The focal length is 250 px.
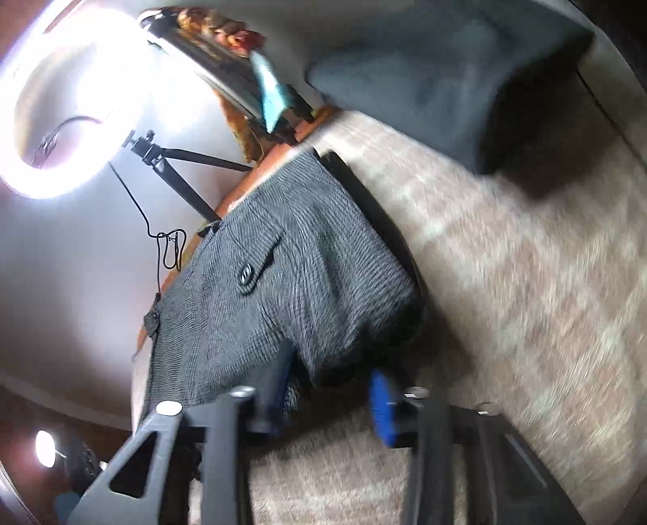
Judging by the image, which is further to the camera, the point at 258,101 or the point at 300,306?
the point at 258,101

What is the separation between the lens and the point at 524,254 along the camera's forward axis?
0.331ft

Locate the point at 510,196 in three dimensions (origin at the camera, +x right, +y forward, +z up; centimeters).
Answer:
(11.4, 11.4, 5.0)

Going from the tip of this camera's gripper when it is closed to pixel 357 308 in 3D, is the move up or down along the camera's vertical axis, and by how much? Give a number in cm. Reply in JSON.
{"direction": "up", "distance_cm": 2.3}

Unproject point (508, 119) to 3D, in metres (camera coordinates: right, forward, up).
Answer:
(0.094, 0.080, 0.081)

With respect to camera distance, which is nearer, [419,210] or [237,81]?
[419,210]

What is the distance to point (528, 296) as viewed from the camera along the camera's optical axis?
0.094 metres

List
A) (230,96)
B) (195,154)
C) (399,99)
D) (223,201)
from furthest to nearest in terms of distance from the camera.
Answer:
1. (223,201)
2. (195,154)
3. (230,96)
4. (399,99)

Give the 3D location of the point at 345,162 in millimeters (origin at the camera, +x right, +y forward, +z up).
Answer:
(20, 220, 110)

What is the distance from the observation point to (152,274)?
0.457 m

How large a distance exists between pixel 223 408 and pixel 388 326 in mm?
71

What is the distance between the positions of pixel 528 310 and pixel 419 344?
62 mm

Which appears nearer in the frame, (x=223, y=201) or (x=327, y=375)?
(x=327, y=375)

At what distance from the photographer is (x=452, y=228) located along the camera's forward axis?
0.134 meters

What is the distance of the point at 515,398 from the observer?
0.080 meters

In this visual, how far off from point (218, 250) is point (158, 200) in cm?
23.1

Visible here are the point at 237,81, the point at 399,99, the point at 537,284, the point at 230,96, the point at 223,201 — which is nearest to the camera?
the point at 537,284

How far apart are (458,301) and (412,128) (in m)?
0.110

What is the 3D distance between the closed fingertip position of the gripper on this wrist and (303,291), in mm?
32

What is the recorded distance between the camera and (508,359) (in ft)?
0.298

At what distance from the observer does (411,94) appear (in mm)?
124

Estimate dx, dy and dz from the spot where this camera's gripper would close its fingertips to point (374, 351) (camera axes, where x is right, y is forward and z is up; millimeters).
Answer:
(20, -26, 5)

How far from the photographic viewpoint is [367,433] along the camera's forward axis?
0.118 metres

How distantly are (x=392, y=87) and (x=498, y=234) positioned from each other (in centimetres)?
12.8

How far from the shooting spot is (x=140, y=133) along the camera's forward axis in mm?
231

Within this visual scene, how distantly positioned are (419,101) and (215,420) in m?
0.190

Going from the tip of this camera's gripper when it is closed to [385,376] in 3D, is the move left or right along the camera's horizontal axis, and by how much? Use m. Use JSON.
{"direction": "right", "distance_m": 0.022}
